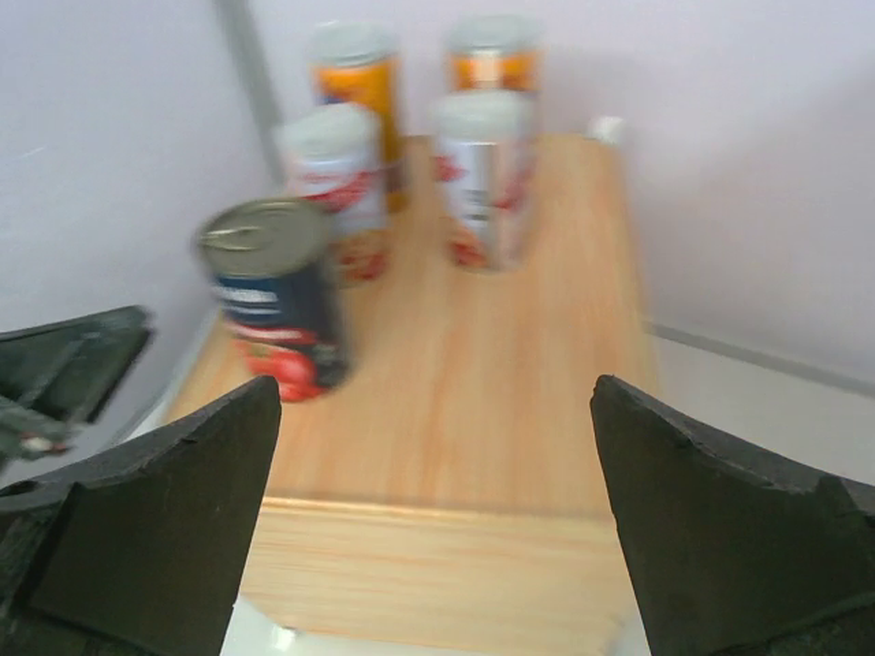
lateral correction for the white-and-red can @ (330, 149) = left
the tomato can @ (263, 249) distance from lens (cm) = 28
left/right shift for the tomato can @ (263, 249) (cm) = 9 to the left
the pale lid @ (345, 44) left or right of hand = left
